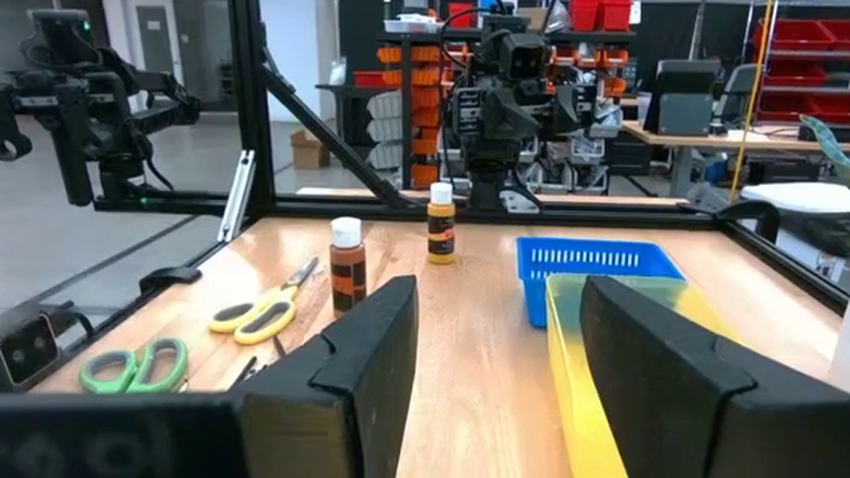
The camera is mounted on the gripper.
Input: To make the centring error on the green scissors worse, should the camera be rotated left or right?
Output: Right
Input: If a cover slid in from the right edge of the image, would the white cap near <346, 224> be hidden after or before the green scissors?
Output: Before
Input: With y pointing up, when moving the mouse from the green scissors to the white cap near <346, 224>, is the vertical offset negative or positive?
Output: Positive
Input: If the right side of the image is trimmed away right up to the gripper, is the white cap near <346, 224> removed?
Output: No
